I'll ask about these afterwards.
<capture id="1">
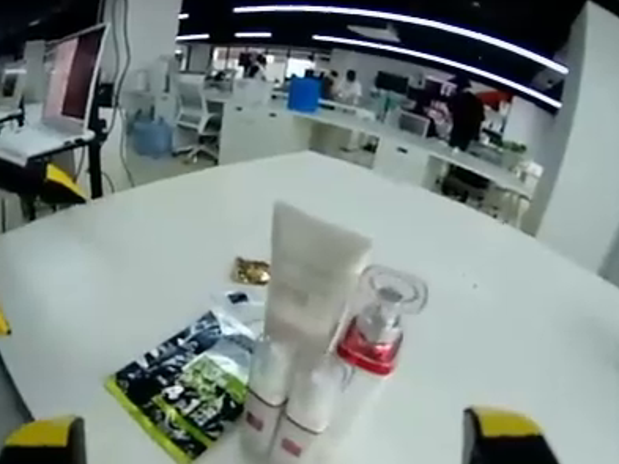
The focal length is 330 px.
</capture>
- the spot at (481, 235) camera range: 80 cm
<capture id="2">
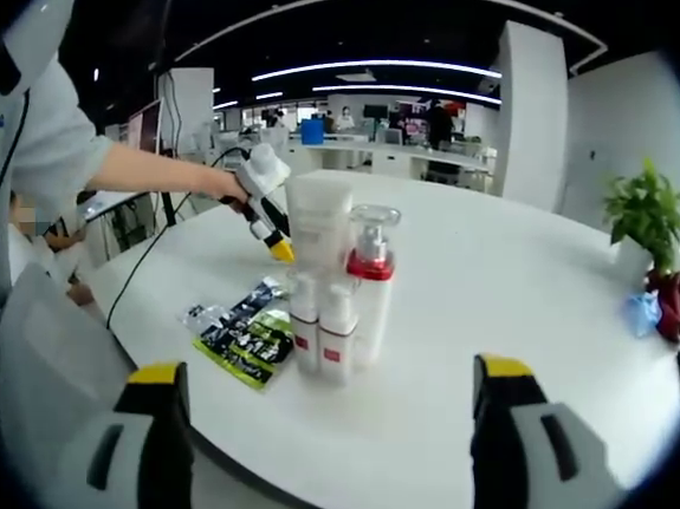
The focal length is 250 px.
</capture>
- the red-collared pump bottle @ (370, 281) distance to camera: 19 cm
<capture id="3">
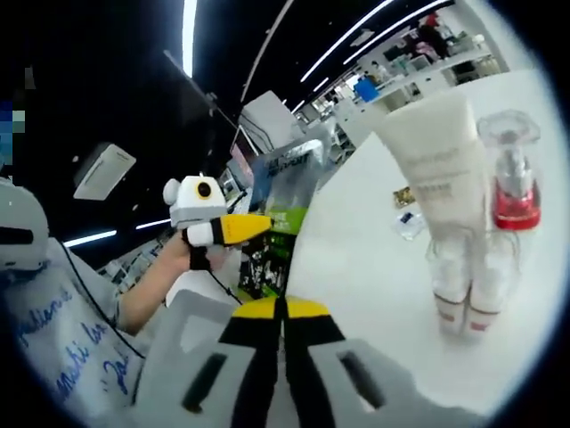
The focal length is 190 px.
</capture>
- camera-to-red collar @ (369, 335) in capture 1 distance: 17 cm
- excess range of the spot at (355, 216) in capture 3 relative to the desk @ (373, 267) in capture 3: 14 cm
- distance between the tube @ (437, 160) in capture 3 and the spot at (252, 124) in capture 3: 502 cm
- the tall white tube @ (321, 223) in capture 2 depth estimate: 19 cm
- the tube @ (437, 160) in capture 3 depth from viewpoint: 7 cm
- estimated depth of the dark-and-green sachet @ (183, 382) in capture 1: 26 cm
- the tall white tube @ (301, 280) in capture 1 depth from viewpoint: 18 cm
